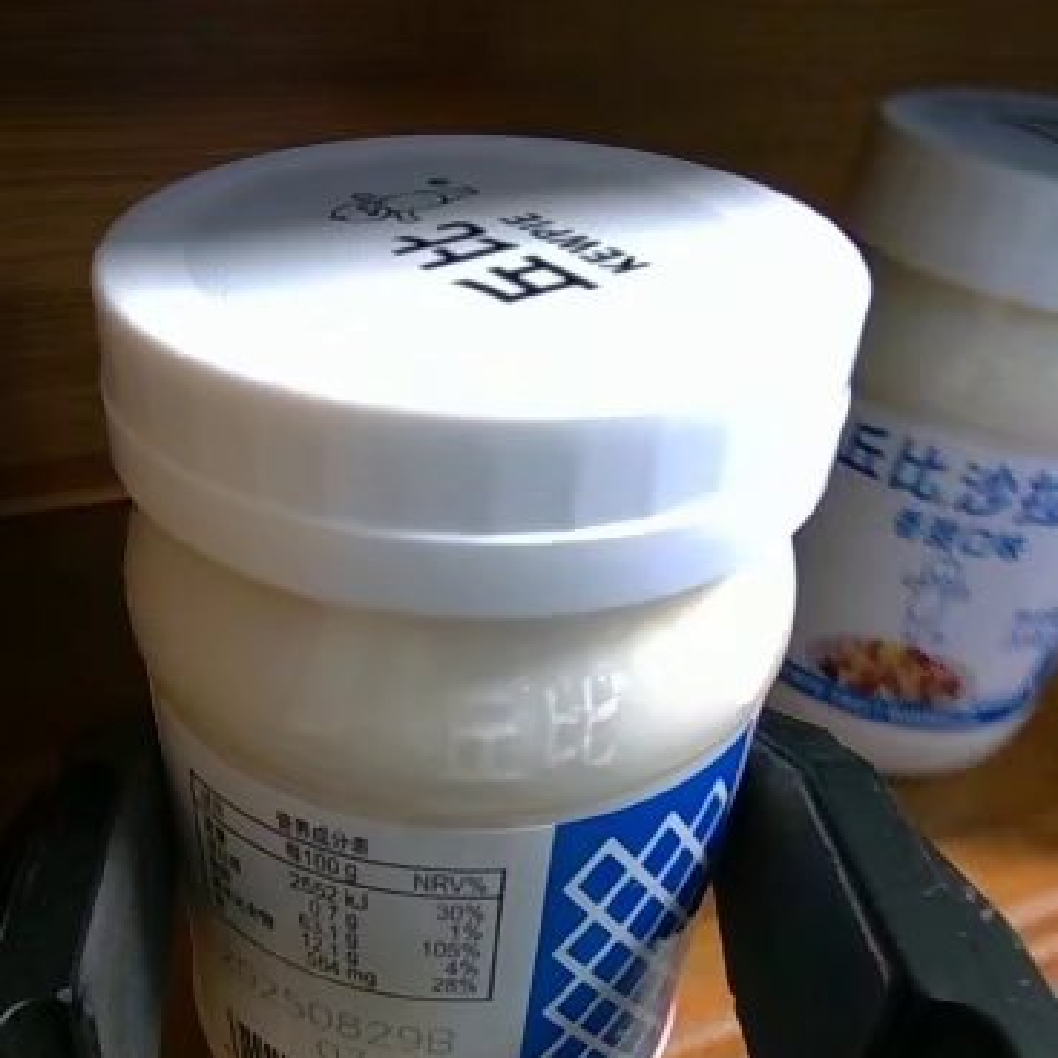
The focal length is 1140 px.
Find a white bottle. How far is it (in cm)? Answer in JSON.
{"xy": [472, 415], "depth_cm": 5.9}
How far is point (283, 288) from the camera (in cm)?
7.2
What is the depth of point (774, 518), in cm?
7.0
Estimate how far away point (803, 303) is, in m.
0.071
